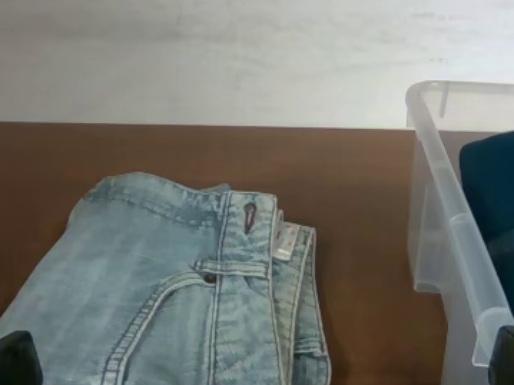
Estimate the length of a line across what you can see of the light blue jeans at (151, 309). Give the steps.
Actual span ~ 19.7 cm
Opposite edges: (7, 309), (318, 309)
Apparent span = 318 - 7 = 311 px
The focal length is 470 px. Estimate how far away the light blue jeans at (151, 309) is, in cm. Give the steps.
Distance = focal length * actual span / apparent span = 470 * 19.7 / 311 = 29.8 cm
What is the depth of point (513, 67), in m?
0.574
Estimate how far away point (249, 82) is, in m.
0.608
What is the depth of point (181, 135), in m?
0.614
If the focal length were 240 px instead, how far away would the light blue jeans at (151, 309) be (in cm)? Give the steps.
Distance = focal length * actual span / apparent span = 240 * 19.7 / 311 = 15.2 cm
